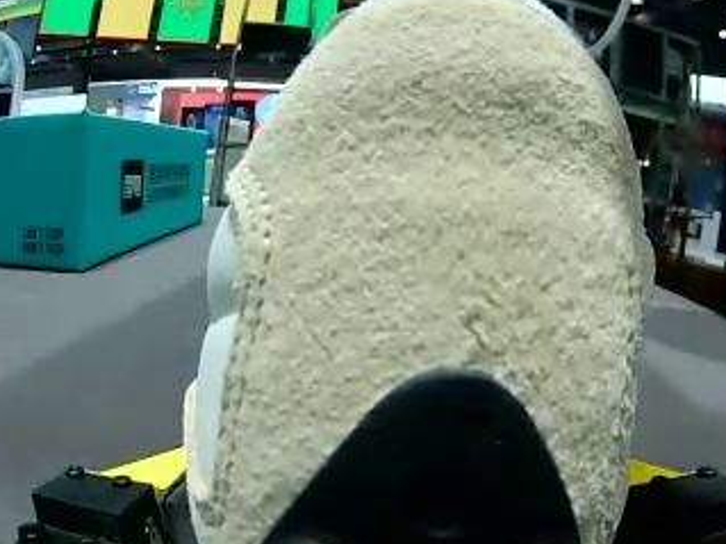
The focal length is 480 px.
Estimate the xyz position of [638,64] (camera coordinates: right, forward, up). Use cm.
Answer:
(147.8, 215.1, 115.5)

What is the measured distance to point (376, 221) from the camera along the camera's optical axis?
0.062m

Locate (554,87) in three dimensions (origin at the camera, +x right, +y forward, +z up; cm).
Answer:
(2.8, 6.5, 2.8)

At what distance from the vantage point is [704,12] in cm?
380.2

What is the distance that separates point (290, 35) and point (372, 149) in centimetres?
258.2

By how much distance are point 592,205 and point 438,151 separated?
0.91 inches

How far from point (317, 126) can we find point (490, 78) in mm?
26

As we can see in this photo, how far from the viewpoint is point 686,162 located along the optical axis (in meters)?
2.363

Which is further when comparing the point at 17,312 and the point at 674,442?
the point at 17,312

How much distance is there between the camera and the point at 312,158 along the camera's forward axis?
0.215 ft

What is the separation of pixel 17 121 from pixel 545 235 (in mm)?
460

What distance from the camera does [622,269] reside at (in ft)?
0.197

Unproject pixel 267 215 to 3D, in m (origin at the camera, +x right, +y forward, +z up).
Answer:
(-0.013, 0.064, 0.008)

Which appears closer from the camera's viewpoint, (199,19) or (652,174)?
(652,174)

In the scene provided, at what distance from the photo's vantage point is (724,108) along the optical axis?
137.41 inches

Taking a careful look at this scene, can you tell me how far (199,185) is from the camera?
681mm

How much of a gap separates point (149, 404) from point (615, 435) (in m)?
0.181

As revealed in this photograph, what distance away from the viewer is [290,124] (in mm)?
67

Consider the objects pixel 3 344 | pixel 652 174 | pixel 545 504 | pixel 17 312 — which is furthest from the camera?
pixel 652 174

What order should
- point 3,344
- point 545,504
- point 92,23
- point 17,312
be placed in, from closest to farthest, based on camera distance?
1. point 545,504
2. point 3,344
3. point 17,312
4. point 92,23

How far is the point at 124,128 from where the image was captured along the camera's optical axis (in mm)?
423

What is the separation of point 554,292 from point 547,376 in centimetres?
1.1

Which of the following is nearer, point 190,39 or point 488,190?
point 488,190
